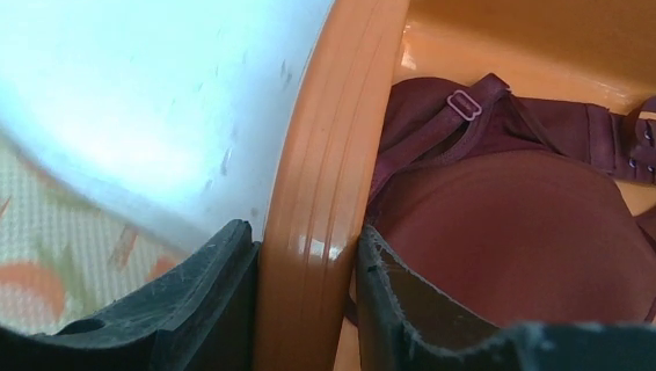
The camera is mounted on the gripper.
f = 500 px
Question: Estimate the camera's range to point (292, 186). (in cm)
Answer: Maybe 11.7 centimeters.

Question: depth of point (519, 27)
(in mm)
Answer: Approximately 246 millimeters.

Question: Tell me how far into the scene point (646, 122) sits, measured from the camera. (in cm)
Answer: It's roughly 26.8 centimeters from the lens.

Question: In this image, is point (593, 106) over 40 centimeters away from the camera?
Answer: No.

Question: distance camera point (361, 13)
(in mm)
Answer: About 136 millimeters.

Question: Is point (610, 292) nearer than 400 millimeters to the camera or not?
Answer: Yes.

